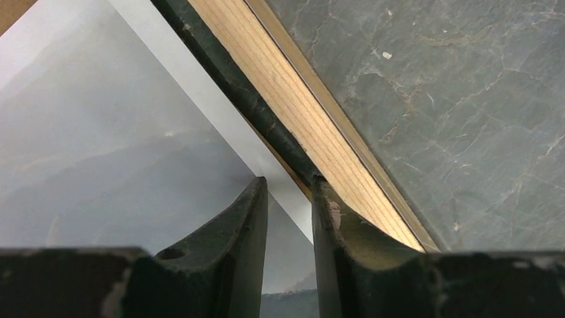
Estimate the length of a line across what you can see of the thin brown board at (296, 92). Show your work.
True size: about 2.2 cm
Edge pixels: (273, 111), (316, 77)
Apparent size = sqrt((316 - 273)^2 + (111 - 77)^2) = 55 px
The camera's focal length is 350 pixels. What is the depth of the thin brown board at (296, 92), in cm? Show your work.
Depth = focal length * true size / apparent size = 350 * 2.2 / 55 = 14.0 cm
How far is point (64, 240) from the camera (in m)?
0.16
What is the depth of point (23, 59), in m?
0.13
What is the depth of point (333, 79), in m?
0.14
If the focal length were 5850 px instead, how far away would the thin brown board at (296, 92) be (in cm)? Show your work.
Depth = focal length * true size / apparent size = 5850 * 2.2 / 55 = 234.0 cm
